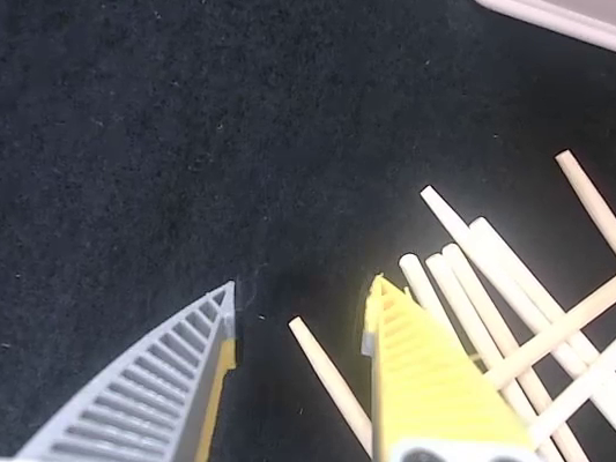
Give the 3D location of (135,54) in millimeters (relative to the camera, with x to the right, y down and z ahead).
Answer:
(-50, -51, 151)

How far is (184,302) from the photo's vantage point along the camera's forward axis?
0.480 feet

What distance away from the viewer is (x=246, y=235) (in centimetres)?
15.0

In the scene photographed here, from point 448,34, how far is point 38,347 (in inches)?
5.88

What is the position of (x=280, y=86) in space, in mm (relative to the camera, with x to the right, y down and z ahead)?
(-8, -43, 155)

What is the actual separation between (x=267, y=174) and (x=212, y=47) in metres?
0.041

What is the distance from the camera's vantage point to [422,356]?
0.349 ft

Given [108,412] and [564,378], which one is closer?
[108,412]

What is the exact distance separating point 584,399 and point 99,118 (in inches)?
6.21

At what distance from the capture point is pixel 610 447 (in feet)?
0.509

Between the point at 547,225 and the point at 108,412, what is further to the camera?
the point at 547,225

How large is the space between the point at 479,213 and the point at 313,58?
6.8cm

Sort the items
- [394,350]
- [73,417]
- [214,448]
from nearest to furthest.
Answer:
[73,417], [394,350], [214,448]

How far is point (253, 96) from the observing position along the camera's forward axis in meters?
0.154

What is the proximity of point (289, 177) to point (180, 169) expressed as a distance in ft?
0.103

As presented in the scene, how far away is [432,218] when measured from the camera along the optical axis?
15.6 centimetres

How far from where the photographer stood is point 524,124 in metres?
0.162

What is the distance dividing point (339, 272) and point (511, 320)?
52mm

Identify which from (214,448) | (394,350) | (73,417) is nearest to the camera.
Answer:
(73,417)

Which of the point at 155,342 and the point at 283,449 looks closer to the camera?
the point at 155,342

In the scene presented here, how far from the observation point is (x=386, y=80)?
0.159 meters

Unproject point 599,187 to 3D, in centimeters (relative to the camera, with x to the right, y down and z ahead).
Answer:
(8.9, -1.3, 16.3)

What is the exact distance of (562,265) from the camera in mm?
160
